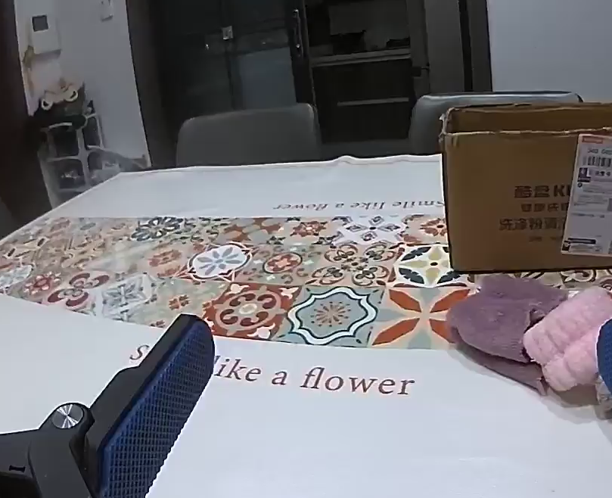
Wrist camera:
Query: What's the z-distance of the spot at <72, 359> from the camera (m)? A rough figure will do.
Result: It's about 0.44 metres away.
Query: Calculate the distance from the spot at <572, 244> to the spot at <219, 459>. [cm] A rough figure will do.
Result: Looks like 38 centimetres.
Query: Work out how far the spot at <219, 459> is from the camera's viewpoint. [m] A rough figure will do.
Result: The spot at <219, 459> sits about 0.31 metres away.
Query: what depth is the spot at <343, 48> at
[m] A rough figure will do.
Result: Close to 3.72 metres.
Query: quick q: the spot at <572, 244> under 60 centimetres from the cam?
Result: yes
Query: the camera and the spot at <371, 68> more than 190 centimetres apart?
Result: yes
